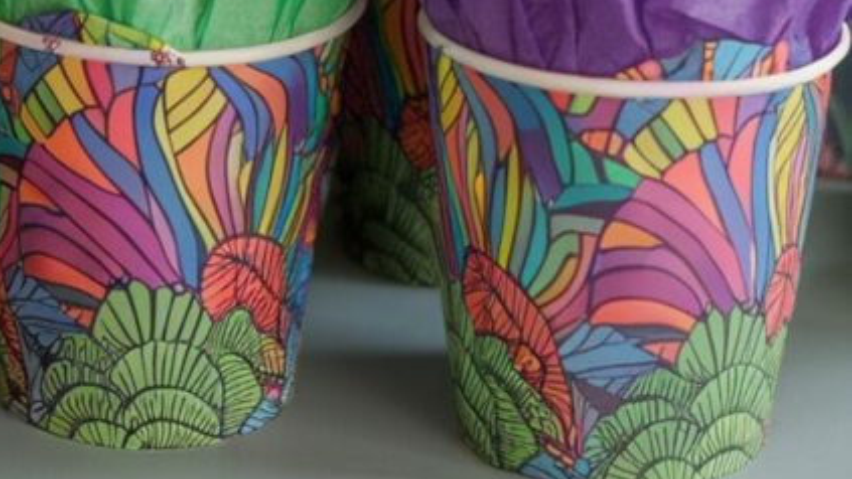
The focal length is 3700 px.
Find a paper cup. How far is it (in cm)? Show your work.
Pixel: (144, 226)
Edges: (127, 47), (168, 443)
Apparent size = √((168 - 127)² + (443 - 47)²) = 398 px
Actual size ≈ 7.5 cm
Depth = focal length · actual size / apparent size = 3700 · 7.5 / 398 = 69.7 cm
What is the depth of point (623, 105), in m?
0.663
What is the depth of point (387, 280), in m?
0.786
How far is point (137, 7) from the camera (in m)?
0.679
